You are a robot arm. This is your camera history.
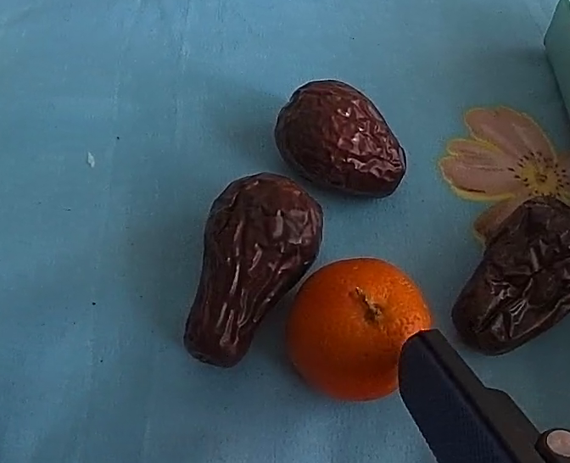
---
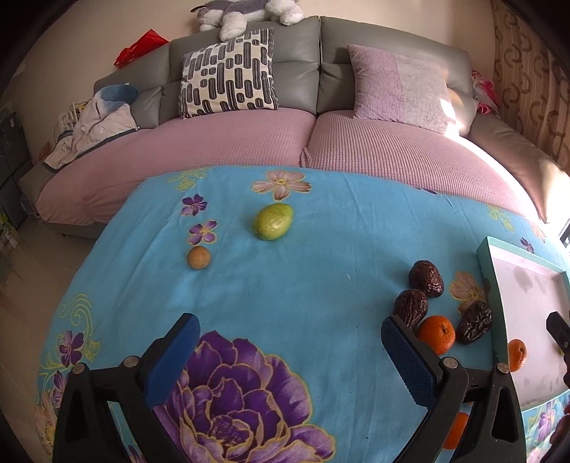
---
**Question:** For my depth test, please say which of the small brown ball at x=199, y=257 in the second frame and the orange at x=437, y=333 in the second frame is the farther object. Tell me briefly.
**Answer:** The small brown ball, it's more distant.

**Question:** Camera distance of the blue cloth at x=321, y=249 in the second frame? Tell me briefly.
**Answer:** 242 mm.

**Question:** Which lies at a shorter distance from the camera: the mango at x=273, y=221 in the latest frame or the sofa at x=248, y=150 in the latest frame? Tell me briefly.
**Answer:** The nearer one is the mango.

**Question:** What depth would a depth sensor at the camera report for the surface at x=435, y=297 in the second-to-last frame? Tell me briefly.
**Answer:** 160 mm or so.

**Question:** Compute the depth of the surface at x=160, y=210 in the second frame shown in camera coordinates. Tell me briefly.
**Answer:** About 290 mm from the camera.

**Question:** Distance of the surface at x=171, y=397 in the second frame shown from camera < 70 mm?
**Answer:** No

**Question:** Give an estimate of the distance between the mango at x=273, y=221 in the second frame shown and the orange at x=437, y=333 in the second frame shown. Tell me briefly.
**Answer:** The distance is about 199 mm.

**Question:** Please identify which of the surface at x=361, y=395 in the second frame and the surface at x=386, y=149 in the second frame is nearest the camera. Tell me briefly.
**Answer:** Pretty sure it's the surface at x=361, y=395 in the second frame.

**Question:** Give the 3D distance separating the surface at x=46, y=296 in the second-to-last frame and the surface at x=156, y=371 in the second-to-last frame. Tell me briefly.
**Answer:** Estimated: 43 mm.

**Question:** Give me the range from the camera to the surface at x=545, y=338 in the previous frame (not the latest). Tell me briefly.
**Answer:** That's 155 mm.

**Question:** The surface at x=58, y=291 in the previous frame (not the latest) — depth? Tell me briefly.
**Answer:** Its depth is about 151 mm.

